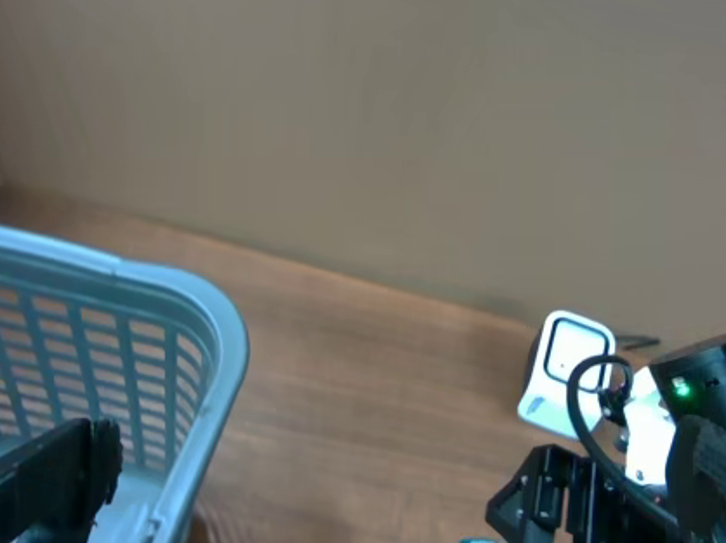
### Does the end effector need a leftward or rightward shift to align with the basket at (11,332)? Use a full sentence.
With the gripper as reference, the basket sits to the left.

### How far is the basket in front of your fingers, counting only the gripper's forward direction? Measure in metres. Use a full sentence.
The fingertips would come level with the basket after a forward move of 0.278 m.

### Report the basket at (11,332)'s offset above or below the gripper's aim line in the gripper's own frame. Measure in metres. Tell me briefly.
The gripper should go 0.169 m down.

